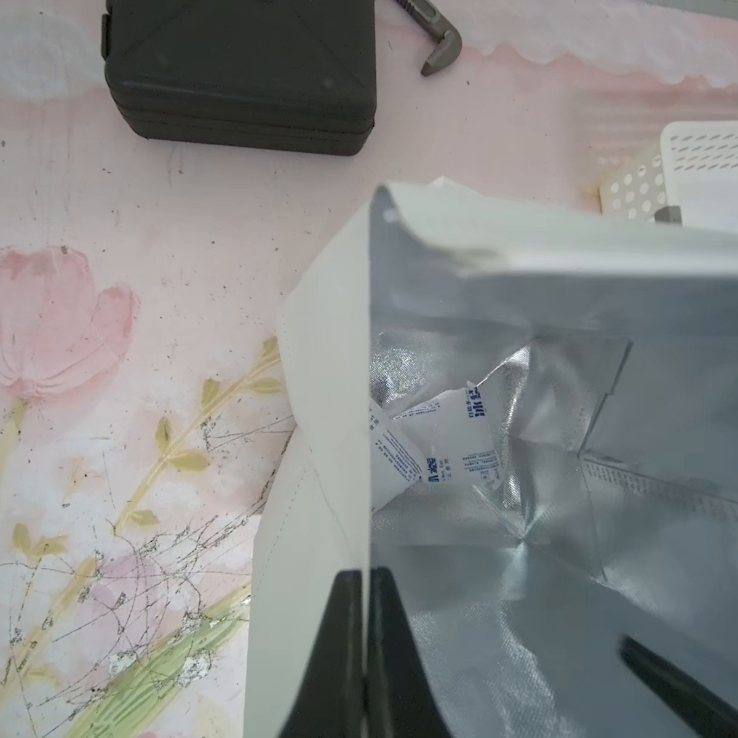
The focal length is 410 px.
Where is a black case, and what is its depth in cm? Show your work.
Pixel: (240, 72)
Edges: (105, 77), (375, 77)
Size in pixels = 375 - 105 = 270 px
Actual size ≈ 18.3 cm
Distance = focal length * actual size / size in pixels = 410 * 18.3 / 270 = 27.8 cm
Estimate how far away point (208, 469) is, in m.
0.324
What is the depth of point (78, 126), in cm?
32.3
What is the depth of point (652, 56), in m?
0.442
